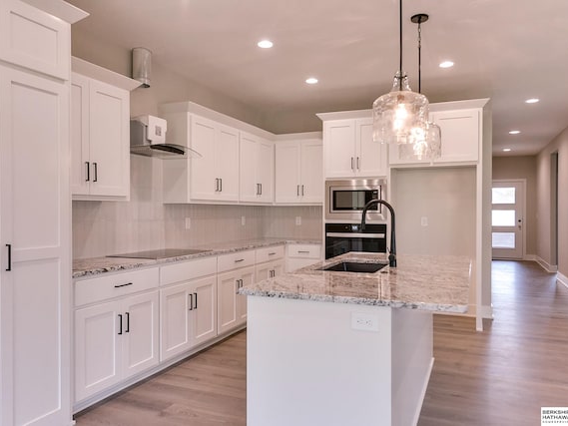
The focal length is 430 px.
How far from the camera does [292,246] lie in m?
5.12

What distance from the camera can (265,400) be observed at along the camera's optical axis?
2.00 metres

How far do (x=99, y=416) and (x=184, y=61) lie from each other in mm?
2966

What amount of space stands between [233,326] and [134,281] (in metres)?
1.47

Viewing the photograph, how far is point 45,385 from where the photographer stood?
231 centimetres

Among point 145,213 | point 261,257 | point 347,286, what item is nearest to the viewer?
point 347,286

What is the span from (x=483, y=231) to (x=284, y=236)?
246 centimetres

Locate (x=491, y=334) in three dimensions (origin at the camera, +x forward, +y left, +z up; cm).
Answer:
(426, -209, -123)

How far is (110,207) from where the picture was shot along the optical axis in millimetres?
3478

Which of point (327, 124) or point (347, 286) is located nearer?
point (347, 286)

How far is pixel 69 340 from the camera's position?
2450mm

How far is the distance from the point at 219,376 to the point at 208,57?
107 inches

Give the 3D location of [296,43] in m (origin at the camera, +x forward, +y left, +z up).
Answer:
(3.54, -0.11, 1.40)

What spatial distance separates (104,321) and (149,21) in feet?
7.04

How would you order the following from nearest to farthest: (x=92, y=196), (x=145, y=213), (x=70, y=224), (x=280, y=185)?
(x=70, y=224) < (x=92, y=196) < (x=145, y=213) < (x=280, y=185)

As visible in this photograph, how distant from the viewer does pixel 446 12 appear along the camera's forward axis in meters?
2.93

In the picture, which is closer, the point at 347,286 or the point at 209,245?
the point at 347,286

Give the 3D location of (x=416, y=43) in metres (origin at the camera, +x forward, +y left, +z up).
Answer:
(3.49, -1.09, 1.39)

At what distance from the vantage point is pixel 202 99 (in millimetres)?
4697

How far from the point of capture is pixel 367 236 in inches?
189

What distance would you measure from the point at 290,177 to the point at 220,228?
1145 millimetres

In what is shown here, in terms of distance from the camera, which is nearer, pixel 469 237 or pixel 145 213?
pixel 145 213

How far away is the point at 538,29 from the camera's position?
126 inches
